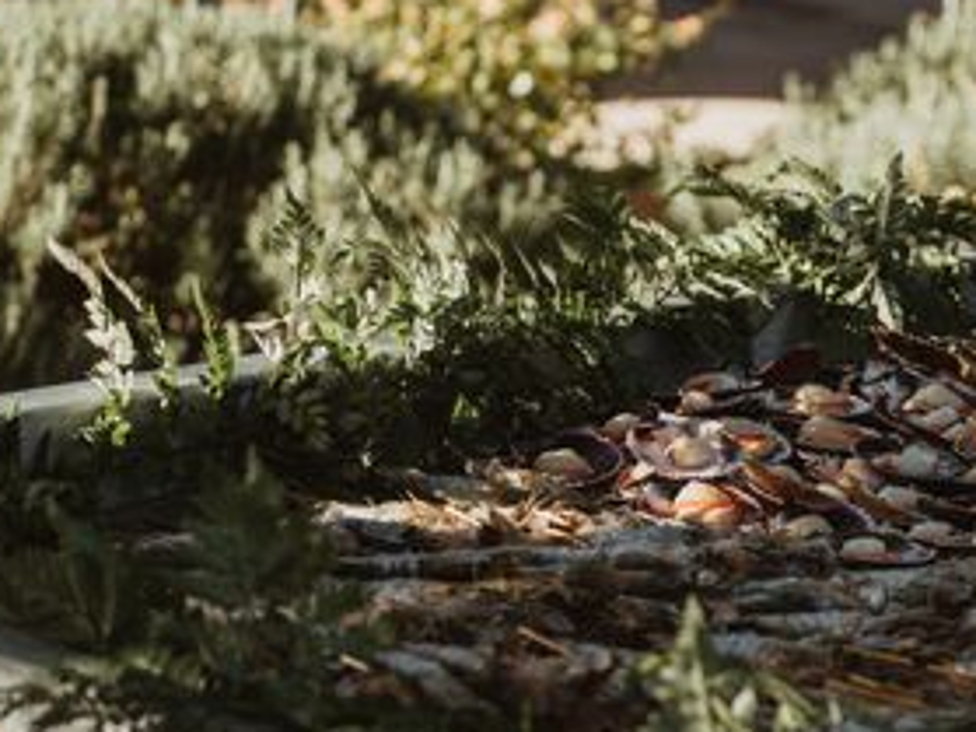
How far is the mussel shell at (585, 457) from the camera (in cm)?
487.9
